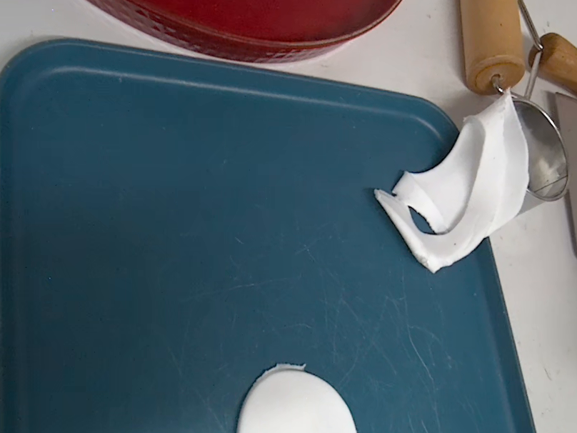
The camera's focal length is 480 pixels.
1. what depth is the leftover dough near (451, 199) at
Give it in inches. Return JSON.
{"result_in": 12.0}
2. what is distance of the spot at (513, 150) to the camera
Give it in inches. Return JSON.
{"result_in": 11.7}
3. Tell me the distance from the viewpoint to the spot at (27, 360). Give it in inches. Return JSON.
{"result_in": 7.3}
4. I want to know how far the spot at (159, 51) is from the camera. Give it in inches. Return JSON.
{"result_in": 10.0}
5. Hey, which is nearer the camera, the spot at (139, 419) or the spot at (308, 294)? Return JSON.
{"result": "spot at (139, 419)"}
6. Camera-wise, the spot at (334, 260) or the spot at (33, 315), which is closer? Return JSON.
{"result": "spot at (33, 315)"}
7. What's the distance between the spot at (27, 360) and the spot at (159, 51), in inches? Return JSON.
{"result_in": 5.9}
